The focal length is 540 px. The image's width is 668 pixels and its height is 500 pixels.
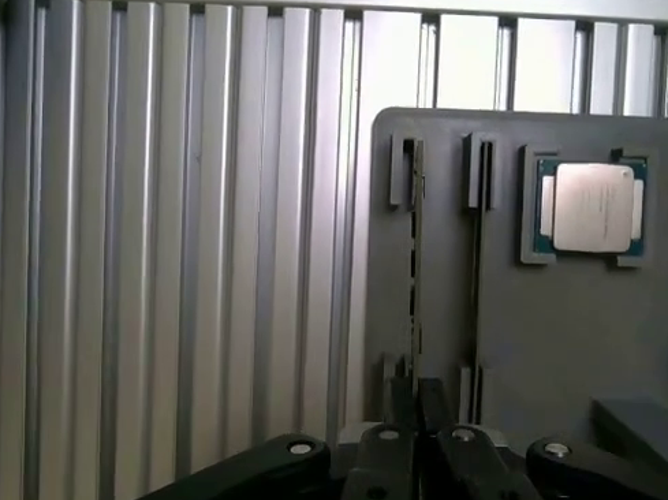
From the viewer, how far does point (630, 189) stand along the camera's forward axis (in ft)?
0.806

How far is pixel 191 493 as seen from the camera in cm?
8.8

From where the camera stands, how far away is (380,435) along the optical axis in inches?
4.43

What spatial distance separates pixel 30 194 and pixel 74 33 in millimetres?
86

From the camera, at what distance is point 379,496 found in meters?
0.086

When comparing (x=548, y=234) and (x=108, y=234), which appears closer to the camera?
(x=548, y=234)

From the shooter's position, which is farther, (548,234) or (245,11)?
(245,11)

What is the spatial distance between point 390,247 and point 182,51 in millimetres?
146

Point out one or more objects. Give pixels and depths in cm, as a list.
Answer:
- ram (413, 246): 26.8 cm

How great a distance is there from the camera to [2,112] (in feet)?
0.937

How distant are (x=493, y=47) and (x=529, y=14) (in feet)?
0.083

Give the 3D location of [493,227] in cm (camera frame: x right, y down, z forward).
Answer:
(8.0, -1.1, 26.4)

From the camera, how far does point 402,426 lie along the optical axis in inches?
4.60

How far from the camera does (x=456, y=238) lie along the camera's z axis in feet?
0.873

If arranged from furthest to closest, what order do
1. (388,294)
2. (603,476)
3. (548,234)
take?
(388,294), (548,234), (603,476)

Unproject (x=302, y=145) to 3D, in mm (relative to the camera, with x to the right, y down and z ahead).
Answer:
(-16, -54, 277)

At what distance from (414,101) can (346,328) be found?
0.398ft

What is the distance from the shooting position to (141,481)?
11.36 inches
